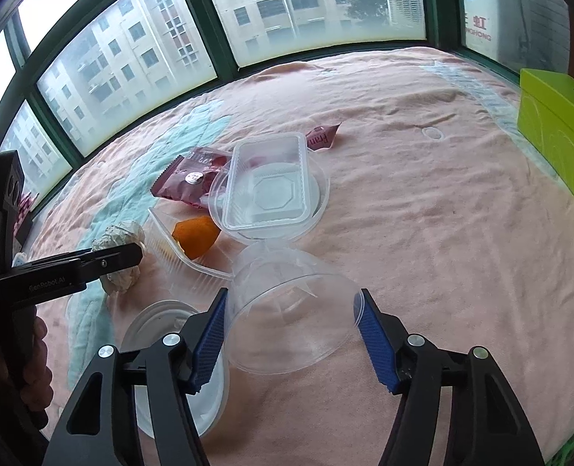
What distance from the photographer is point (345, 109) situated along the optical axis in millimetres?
258

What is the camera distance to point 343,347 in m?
0.12

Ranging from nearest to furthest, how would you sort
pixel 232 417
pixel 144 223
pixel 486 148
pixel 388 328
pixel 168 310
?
pixel 388 328
pixel 232 417
pixel 168 310
pixel 486 148
pixel 144 223

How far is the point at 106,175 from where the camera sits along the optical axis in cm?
39.1

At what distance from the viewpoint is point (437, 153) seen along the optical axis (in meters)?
0.18

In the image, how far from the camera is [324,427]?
9.0 centimetres

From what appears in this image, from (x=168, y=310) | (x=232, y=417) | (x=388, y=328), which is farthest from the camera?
(x=168, y=310)

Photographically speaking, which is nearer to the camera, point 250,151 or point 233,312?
point 233,312

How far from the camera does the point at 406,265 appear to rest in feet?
0.43

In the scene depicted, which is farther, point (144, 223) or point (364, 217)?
point (144, 223)

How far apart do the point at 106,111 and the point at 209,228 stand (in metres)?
0.71

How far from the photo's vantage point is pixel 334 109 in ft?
0.87

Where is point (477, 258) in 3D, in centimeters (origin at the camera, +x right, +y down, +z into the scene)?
(12.2, 1.6, 11.7)

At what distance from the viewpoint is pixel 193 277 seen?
171 millimetres

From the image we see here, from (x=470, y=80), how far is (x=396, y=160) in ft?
1.10

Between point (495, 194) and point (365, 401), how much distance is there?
17.9 cm

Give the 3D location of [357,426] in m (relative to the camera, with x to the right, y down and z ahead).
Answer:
(0.035, 0.097, 0.086)

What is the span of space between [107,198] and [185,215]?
240 millimetres

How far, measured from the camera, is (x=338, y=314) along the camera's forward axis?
0.13m

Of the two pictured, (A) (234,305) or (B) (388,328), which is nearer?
(B) (388,328)

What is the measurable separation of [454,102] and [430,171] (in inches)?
6.72

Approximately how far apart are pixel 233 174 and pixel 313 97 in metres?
0.22

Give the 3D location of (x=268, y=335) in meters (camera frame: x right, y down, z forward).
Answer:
(-0.011, 0.060, 0.131)
